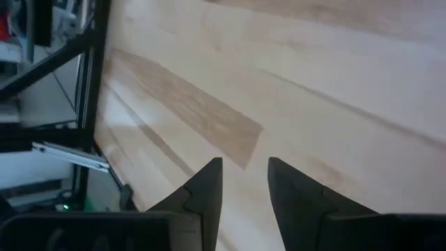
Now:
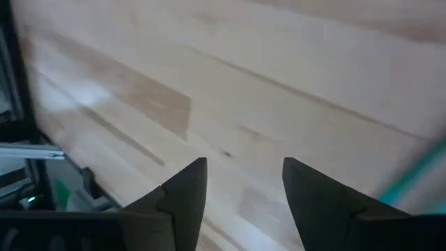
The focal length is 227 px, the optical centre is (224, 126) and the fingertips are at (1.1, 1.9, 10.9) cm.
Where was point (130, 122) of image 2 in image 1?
[187, 144]
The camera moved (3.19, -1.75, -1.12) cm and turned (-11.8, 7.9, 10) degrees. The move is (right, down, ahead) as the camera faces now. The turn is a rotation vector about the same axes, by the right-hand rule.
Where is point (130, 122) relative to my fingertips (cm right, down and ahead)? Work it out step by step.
Match in image 1: (187, 144)
Lens distortion: small
Corrected for the turn = (187, 144) rotated by (11.8, -7.9, -10) degrees = (154, 106)
Shift in x = 154 − 130 = 24 px
Pixels from centre = 154 − 224 = -70 px
Depth = (focal length × move right − pixels from centre × move ahead) ÷ shift = (227 × 3.19 − (-70) × (-1.12)) ÷ 24 = (724.13 − 78.4) ÷ 24 = 645.73 ÷ 24 = 26.9 cm
Right of the camera = (x − centre x) × depth ÷ focal length = (130 − 224) × 26.9 ÷ 227 = -11.1 cm
Down from the camera = (y − centre y) × depth ÷ focal length = (122 − 126) × 26.9 ÷ 227 = -0.5 cm
From the fingertips = (right, down, depth) − fingertips = (-11.1, -0.5, 26.9) − (1.1, 1.9, 10.9) = (-12.2, -2.4, 16.0) cm
Between the fingers? no
